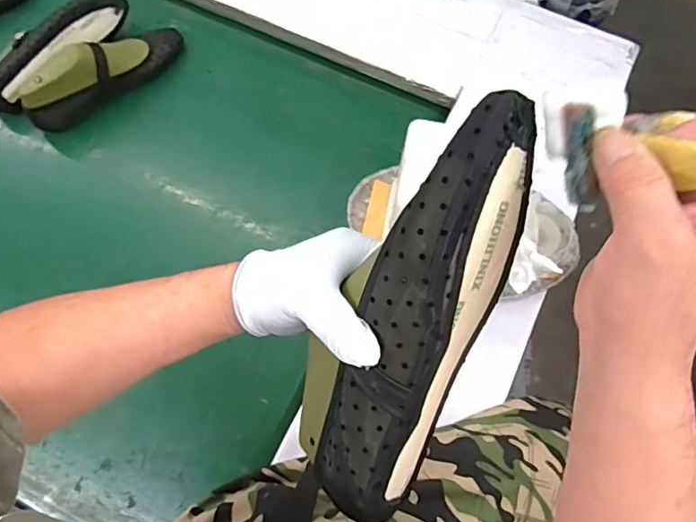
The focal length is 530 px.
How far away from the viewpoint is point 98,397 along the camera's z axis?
0.38 m

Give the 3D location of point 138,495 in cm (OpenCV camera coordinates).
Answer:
(-28.3, 31.8, 70.5)

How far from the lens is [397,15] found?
97.6 cm

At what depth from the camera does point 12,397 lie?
33.9cm

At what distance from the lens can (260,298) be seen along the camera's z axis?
355 mm

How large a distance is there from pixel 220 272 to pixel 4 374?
0.491 feet

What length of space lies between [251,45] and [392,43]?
0.27 meters

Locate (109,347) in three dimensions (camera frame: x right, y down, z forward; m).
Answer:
(-0.159, 0.058, 0.352)

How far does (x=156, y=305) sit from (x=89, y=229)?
21.98 inches

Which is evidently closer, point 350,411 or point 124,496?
point 350,411

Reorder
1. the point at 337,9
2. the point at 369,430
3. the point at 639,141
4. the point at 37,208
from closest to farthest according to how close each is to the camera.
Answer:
the point at 639,141
the point at 369,430
the point at 37,208
the point at 337,9

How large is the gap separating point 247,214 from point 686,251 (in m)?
0.71

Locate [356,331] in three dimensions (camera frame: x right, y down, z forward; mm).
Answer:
(5, 43, 320)

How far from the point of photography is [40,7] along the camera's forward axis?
1007 millimetres

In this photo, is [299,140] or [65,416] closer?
[65,416]

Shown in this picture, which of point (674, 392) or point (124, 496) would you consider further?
point (124, 496)

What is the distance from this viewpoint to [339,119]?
3.110 ft

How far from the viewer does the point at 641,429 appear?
0.845 ft

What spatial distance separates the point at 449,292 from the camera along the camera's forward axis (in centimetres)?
30.3

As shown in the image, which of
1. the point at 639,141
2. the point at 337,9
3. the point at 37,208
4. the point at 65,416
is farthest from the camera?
the point at 337,9

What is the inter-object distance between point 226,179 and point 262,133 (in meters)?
0.11

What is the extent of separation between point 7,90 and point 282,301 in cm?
81.9

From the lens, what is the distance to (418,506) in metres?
0.53
